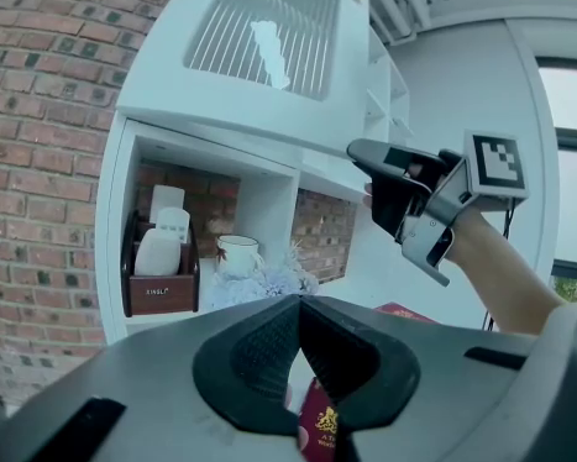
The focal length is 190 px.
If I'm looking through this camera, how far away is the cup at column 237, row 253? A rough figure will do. It's 32cm away.
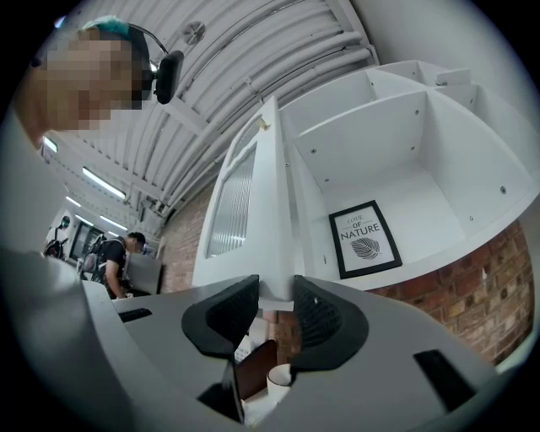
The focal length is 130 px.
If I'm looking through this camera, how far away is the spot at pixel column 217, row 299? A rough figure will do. It's 6cm away.
